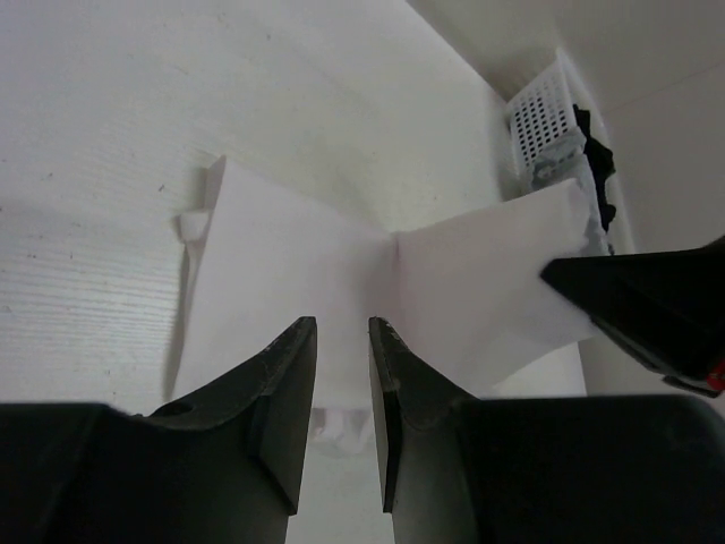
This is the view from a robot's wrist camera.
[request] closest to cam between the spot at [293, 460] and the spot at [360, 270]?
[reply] the spot at [293, 460]
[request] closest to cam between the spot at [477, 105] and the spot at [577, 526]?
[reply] the spot at [577, 526]
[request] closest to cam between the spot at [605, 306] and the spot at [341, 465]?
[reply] the spot at [605, 306]
